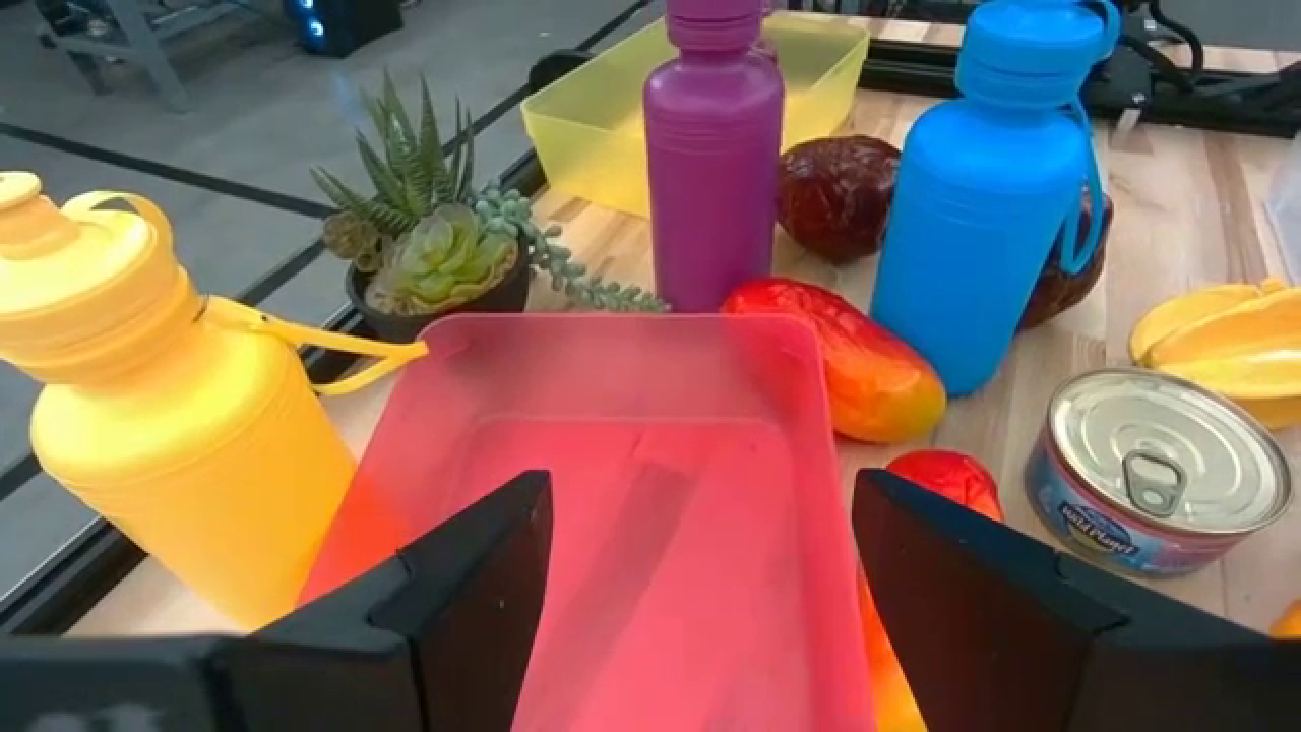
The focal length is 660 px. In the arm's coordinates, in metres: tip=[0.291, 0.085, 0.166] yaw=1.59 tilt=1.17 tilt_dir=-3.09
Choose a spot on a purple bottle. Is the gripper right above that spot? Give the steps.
Purple bottle: pixel (716, 90)
Spot straight below the gripper: below the picture
Error right in the picture ≈ 0.017 m
Error up in the picture ≈ 0.255 m
Picture right, in the arm's axes = (cos(yaw), sin(yaw)) = (cos(1.59), sin(1.59)) = (-0.019, 1.000)
Picture up, in the arm's axes = (-sin(yaw), cos(yaw)) = (-1.000, -0.019)
Move = error right × picture right + error up × picture up = 0.017 × (-0.019, 1.000) + 0.255 × (-1.000, -0.019) = (-0.255, 0.012) m
Target = tip + move = (0.291, 0.085) + (-0.255, 0.012) = (0.036, 0.097) m
Distance to move = √((-0.255)² + 0.012²) = 0.255 m
Lined up (within 0.02 m)? 0.255 ≥ 0.02, so no
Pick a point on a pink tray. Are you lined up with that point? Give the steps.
Pink tray: pixel (661, 405)
Spot straight below the gripper: below the picture
Error right in the picture ≈ -0.020 m
Error up in the picture ≈ 0.174 m
Picture right, in the arm's axes = (cos(yaw), sin(yaw)) = (cos(1.59), sin(1.59)) = (-0.019, 1.000)
Picture up, in the arm's axes = (-sin(yaw), cos(yaw)) = (-1.000, -0.019)
Move = error right × picture right + error up × picture up = -0.020 × (-0.019, 1.000) + 0.174 × (-1.000, -0.019) = (-0.174, -0.023) m
Target = tip + move = (0.291, 0.085) + (-0.174, -0.023) = (0.117, 0.062) m
Distance to move = √((-0.174)² + (-0.023)²) = 0.176 m
Lined up (within 0.02 m)? 0.176 ≥ 0.02, so no
